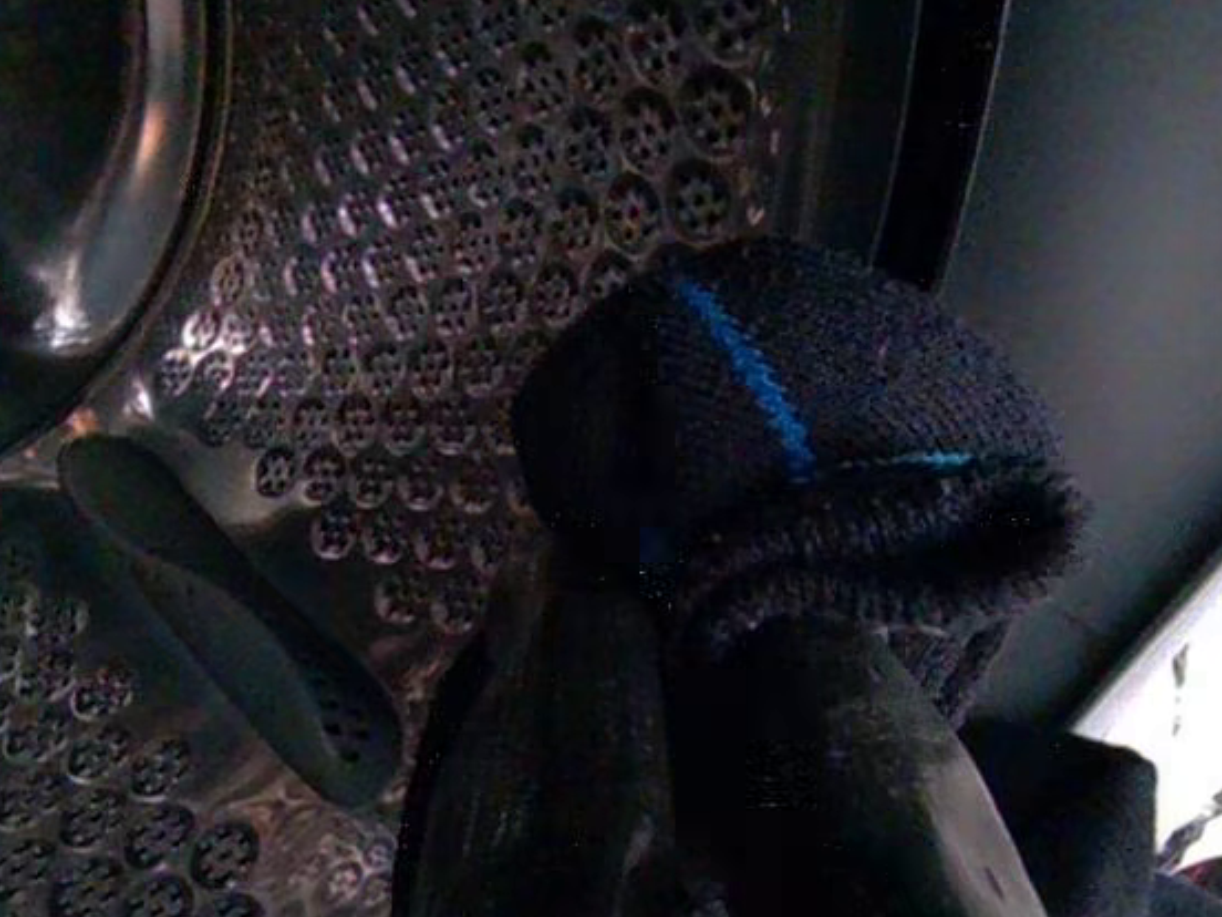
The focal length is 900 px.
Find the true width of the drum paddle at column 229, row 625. 4.0 cm
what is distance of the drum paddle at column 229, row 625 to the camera 36.7 cm
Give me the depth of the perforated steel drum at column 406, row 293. 40.4 cm
